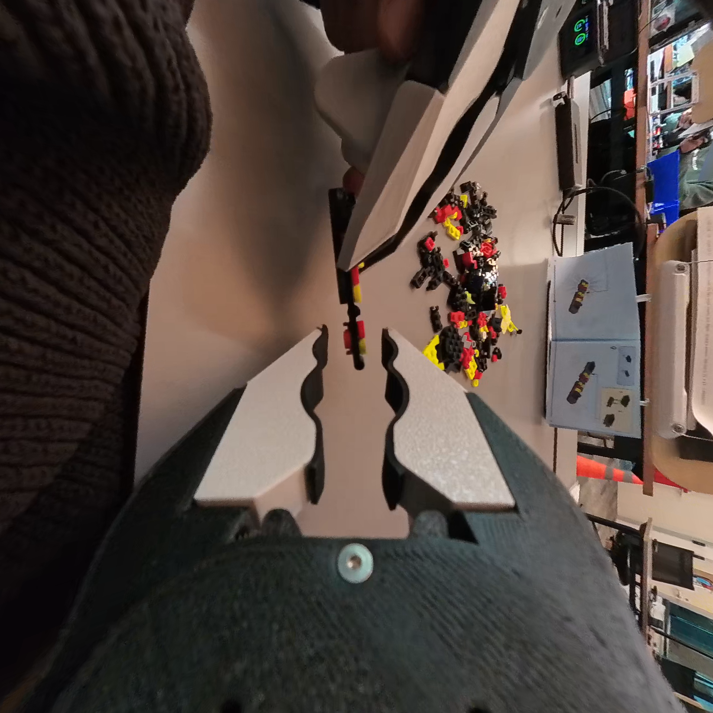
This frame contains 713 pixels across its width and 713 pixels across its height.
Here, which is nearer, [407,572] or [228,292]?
[407,572]

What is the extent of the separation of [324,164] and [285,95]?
3.5 cm

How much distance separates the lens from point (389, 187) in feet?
0.355

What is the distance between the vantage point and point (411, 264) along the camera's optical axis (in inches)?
9.03

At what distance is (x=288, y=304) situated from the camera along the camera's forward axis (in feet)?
0.514

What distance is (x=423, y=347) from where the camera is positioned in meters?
0.242

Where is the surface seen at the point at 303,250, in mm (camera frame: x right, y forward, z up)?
(-29, 163, 58)

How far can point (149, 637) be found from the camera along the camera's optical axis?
42mm

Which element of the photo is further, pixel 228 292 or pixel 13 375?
pixel 228 292

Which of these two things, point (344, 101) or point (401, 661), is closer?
point (401, 661)

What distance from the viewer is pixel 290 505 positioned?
0.231 ft

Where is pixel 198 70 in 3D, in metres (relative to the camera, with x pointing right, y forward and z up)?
(-0.036, 0.067, 0.064)

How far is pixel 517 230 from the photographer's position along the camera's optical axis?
0.378m

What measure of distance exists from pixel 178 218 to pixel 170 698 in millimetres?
138

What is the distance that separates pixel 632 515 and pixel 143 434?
6762 mm

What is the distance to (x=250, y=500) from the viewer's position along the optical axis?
0.063 m

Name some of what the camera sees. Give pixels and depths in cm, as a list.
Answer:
- instruction booklet (594, 339): 43.9 cm

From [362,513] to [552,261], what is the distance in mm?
475
